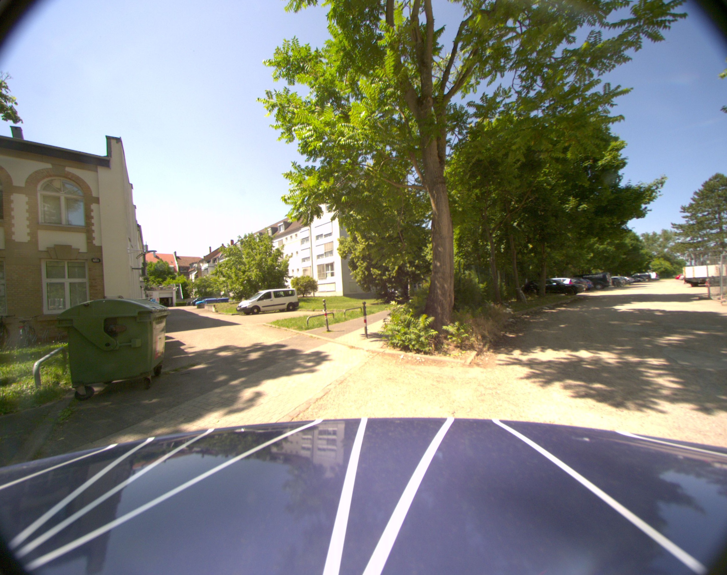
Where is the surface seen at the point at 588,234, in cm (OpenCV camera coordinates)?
(1506, -379, 1724)

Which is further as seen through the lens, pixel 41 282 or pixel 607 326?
pixel 41 282

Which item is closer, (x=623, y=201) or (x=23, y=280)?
(x=23, y=280)

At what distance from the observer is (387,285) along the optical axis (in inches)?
960

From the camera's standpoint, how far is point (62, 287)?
11.0 meters

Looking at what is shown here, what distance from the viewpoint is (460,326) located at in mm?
5726

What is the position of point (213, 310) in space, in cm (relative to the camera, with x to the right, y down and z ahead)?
(-1590, 205, 2672)

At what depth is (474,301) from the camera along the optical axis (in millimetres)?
9773

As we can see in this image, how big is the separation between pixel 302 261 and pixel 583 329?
1625 inches

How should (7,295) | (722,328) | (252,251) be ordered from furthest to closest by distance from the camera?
(252,251) → (7,295) → (722,328)

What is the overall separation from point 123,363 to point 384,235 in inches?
228

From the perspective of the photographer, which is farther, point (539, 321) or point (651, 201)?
point (651, 201)

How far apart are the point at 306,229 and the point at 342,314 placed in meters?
7.18

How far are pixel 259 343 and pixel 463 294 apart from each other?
262 inches

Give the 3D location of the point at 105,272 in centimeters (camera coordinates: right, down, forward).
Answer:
(-1136, -77, 1120)

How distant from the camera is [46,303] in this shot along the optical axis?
10384 mm

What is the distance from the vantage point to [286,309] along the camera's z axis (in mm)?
21323

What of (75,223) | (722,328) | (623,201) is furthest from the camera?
(623,201)

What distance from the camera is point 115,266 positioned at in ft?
37.5

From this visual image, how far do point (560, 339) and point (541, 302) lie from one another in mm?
9458

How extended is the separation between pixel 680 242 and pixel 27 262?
80414mm

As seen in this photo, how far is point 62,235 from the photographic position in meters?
10.6

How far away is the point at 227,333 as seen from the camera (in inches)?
413
